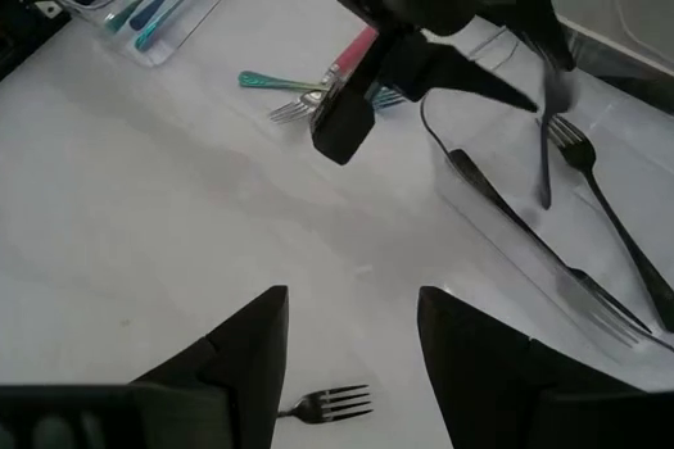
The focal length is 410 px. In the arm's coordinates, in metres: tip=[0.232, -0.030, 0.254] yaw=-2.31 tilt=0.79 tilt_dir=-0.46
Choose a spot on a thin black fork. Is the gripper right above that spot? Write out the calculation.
Thin black fork: at (315, 409)
Spot straight below the gripper: (416, 372)
Gap right in the picture ≈ -0.086 m
Gap up in the picture ≈ -0.029 m
Picture right, in the arm's axes = (cos(yaw), sin(yaw)) = (cos(-2.31), sin(-2.31)) = (-0.674, -0.739)
Picture up, in the arm's axes = (-sin(yaw), cos(yaw)) = (0.739, -0.674)
Move = gap right × picture right + gap up × picture up = -0.086 × (-0.674, -0.739) + (-0.029) × (0.739, -0.674) = (0.037, 0.083) m
New position = tip + move = (0.232, -0.030) + (0.037, 0.083) = (0.269, 0.053) m
Length of the move = √(0.037² + 0.083²) = 0.091 m
Lined up (within 0.02 m)? 0.091 ≥ 0.02, so no
